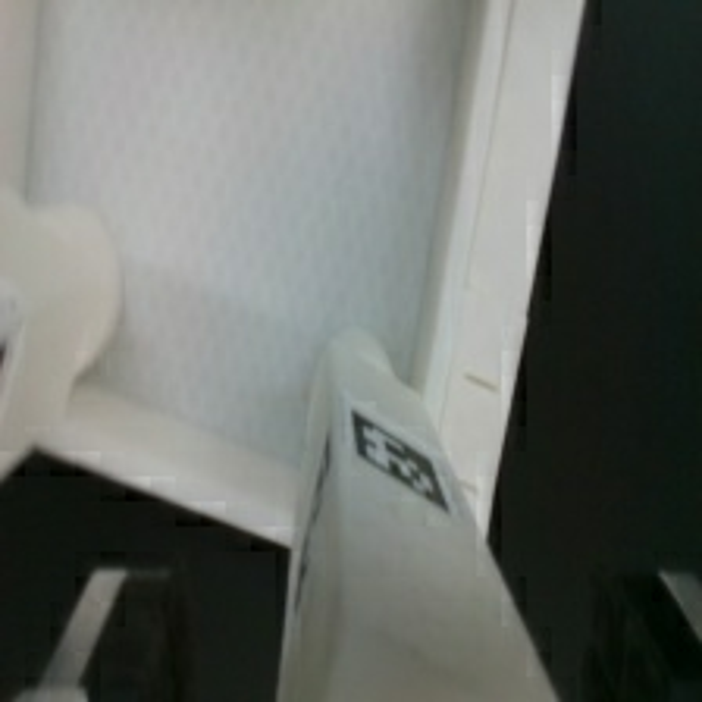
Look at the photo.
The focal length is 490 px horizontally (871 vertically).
[request] Depth estimate for point (415, 327), please. No need to be exact.
[reply] 7 in.
[request] please estimate depth for point (101, 249)
No need to be exact.
[reply] 7 in.
[request] Less than 3 in between the lens and point (490, 195)?
[reply] No.
